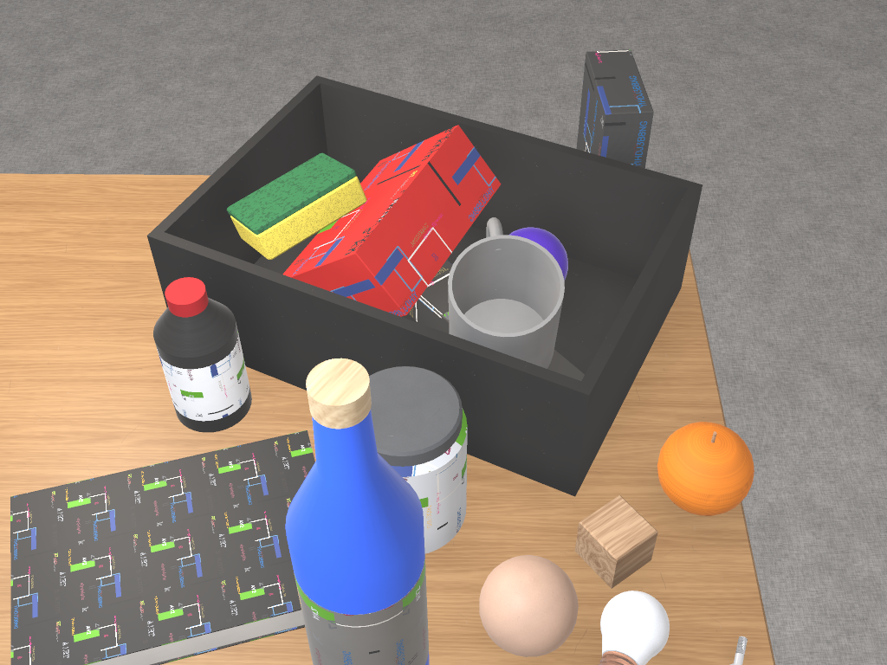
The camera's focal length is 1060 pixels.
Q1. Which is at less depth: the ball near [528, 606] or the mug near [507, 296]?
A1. the ball

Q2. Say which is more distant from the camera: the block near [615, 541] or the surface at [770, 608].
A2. the surface at [770, 608]

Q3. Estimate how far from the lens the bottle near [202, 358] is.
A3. approximately 0.805 m

